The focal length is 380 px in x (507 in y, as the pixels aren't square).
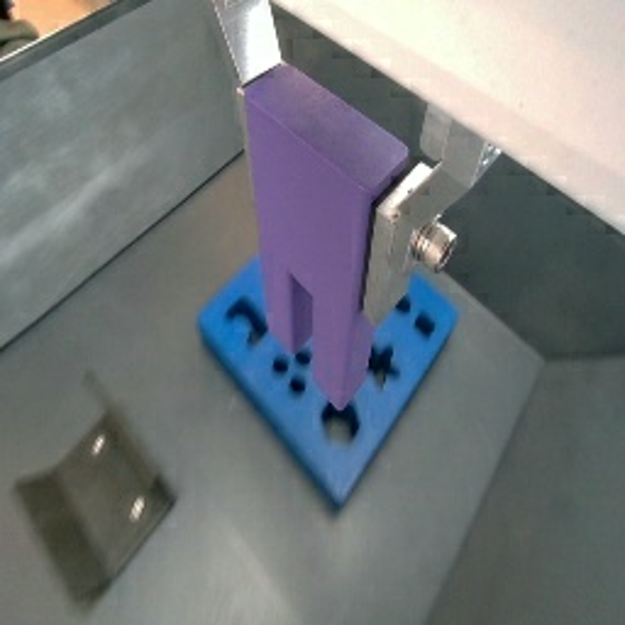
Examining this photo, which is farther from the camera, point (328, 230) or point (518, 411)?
point (518, 411)

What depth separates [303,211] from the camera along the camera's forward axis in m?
0.127

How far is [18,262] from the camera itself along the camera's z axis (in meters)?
0.484

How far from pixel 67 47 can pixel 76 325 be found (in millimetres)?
282

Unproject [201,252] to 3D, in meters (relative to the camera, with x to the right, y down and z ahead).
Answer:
(-0.152, -0.066, 0.556)

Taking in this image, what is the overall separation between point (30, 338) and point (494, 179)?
0.608 metres

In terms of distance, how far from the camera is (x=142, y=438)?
1.450 ft

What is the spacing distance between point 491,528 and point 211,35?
0.649 meters

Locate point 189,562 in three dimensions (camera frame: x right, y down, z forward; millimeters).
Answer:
(-120, 194, 391)

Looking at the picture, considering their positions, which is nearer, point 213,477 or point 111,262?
point 213,477

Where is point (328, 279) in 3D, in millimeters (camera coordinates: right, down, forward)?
(8, -9, 134)

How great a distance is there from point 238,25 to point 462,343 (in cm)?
46.2

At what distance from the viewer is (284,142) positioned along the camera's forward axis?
0.389 ft

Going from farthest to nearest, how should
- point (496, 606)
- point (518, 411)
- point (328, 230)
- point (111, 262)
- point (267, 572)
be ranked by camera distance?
point (111, 262) → point (518, 411) → point (267, 572) → point (496, 606) → point (328, 230)

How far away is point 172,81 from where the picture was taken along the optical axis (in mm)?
579

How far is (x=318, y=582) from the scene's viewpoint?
38.7cm

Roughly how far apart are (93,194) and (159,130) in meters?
0.120

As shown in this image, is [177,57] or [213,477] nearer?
[213,477]

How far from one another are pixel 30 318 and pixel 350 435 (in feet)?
1.402

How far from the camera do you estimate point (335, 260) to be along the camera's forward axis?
4.96 inches

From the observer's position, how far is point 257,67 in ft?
0.412

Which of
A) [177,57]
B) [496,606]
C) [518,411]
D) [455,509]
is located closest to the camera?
[496,606]

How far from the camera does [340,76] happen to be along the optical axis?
0.559 metres
